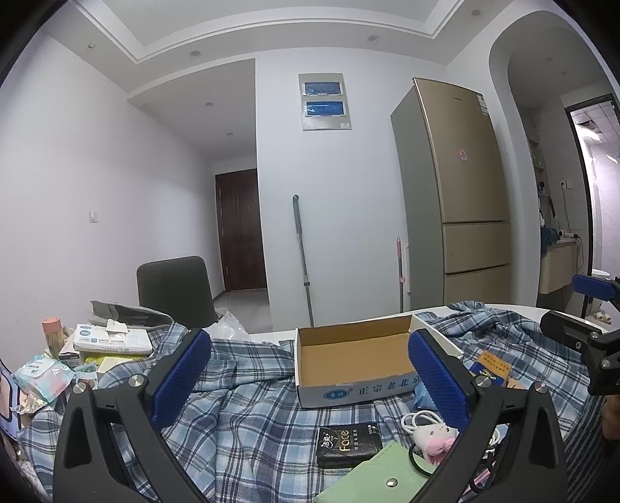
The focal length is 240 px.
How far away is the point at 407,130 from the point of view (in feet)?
3.954

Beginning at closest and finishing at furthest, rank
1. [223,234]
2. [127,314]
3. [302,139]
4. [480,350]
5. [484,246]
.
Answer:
[480,350], [127,314], [484,246], [302,139], [223,234]

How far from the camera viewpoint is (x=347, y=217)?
1492 millimetres

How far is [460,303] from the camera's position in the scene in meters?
0.535

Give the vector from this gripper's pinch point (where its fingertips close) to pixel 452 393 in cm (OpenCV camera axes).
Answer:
(5.0, 1.2, -6.8)

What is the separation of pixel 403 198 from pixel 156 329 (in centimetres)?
154.2

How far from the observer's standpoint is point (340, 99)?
54.77 inches

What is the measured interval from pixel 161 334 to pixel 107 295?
4.931 ft

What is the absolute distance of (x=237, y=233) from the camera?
4.093 meters

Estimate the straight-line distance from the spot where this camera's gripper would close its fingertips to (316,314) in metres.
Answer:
1.450

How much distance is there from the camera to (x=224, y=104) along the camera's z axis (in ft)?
6.812

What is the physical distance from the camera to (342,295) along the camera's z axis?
1539 millimetres

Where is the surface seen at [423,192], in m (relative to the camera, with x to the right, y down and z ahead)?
(0.634, -0.384, 1.184)

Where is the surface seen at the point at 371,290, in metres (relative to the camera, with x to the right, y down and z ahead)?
(0.407, 0.196, 1.542)

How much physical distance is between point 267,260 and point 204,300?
54.7cm

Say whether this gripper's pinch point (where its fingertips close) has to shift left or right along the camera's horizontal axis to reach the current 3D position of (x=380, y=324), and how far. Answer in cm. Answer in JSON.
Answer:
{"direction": "right", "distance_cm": 14.0}

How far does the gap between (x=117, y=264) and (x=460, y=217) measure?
2.375 meters

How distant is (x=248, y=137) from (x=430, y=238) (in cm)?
310.2

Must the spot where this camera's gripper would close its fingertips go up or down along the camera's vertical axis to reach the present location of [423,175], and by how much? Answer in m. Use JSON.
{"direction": "up", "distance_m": 0.503}

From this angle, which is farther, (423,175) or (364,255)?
(364,255)

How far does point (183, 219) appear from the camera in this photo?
9.072 feet

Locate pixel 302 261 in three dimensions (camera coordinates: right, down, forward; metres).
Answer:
(-0.046, 0.003, 1.507)

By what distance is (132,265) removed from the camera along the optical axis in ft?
5.509

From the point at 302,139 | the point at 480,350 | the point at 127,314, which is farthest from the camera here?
the point at 302,139

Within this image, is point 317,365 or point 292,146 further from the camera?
point 292,146

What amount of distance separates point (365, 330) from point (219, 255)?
4.086 metres

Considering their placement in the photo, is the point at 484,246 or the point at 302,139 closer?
the point at 484,246
